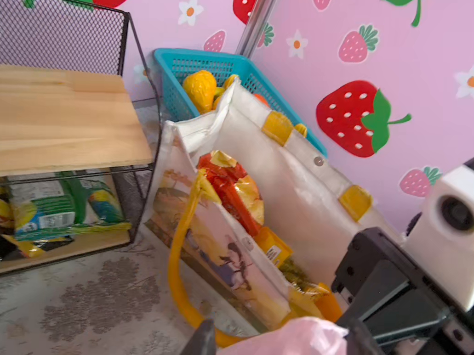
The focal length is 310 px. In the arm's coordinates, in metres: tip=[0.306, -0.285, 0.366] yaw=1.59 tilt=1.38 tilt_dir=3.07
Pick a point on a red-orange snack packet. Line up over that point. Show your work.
Red-orange snack packet: at (236, 187)
Spot straight below the gripper: (267, 351)
Gap right in the image ≈ 0.026 m, after correcting for the viewing angle (in raw pixels, the point is left of the landing spot)
Gap up in the image ≈ 0.255 m
Image right, in the arm's axes = (cos(yaw), sin(yaw)) = (cos(1.59), sin(1.59)) = (-0.019, 1.000)
Image up, in the arm's axes = (-sin(yaw), cos(yaw)) = (-1.000, -0.019)
Move = gap right * image right + gap up * image up = 0.026 * (-0.019, 1.000) + 0.255 * (-1.000, -0.019) = (-0.255, 0.021) m
Target = tip + move = (0.306, -0.285) + (-0.255, 0.021) = (0.051, -0.264) m
Length of the move = sqrt((-0.255)^2 + 0.021^2) = 0.256 m
Lined up before moving (within 0.02 m)? 0.256 >= 0.02, so no
